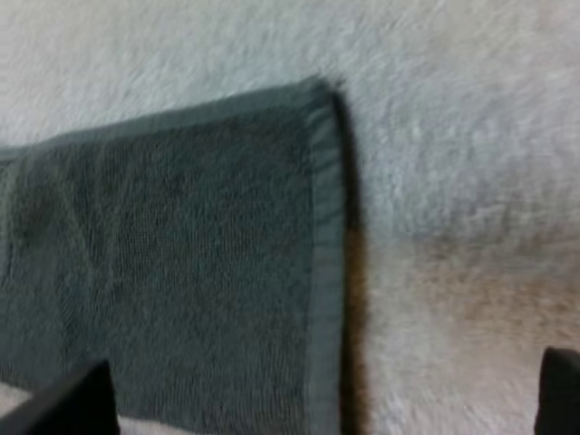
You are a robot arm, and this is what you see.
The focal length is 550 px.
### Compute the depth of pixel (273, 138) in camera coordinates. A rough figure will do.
About 24 centimeters.

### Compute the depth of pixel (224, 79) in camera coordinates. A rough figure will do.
About 25 centimeters.

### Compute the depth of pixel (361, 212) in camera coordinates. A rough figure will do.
About 22 centimeters.

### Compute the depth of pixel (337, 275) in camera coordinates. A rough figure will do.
About 22 centimeters.

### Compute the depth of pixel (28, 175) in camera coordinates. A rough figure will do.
About 34 centimeters.

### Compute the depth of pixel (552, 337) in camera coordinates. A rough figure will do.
About 18 centimeters.

